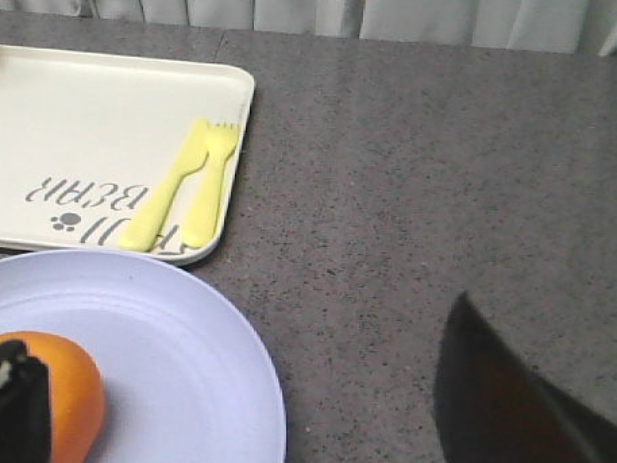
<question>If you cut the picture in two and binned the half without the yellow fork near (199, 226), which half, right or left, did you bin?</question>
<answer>Right.</answer>
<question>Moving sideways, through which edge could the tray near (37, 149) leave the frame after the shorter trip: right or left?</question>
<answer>Left.</answer>
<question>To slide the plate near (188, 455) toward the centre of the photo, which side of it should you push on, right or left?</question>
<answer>Left.</answer>
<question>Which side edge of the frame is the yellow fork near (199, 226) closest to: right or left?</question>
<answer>Left.</answer>
